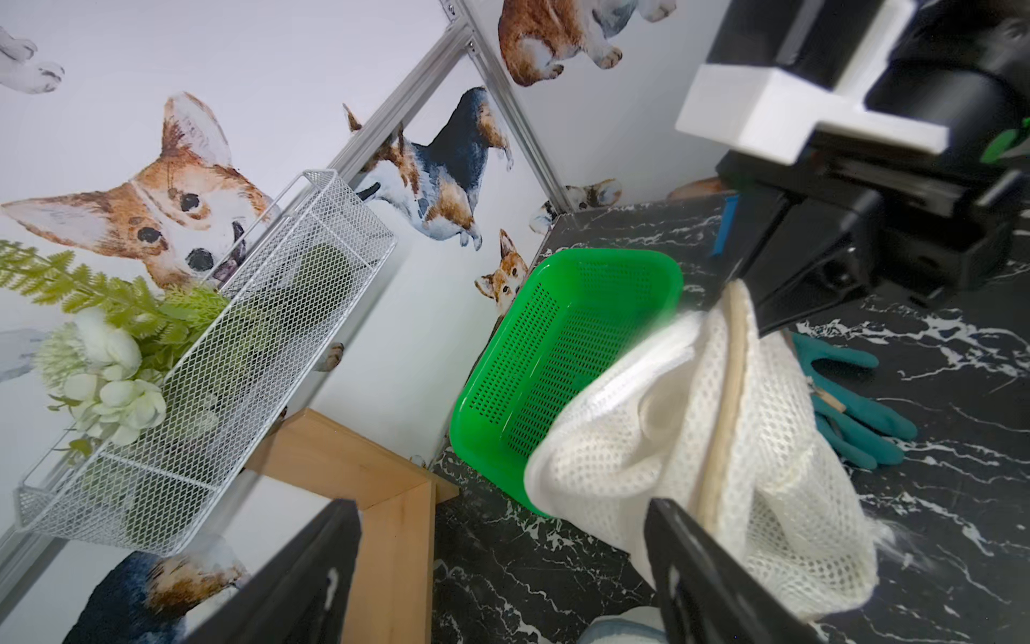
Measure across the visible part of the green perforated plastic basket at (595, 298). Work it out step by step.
Real size ≈ 38.5 cm
Opposite edges: (482, 474), (630, 250)
Size in pixels = sqrt((630 - 482)^2 + (474 - 250)^2) = 268 px
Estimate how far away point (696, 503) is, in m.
0.143
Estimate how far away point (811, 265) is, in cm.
16.4
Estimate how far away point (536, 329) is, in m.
0.658
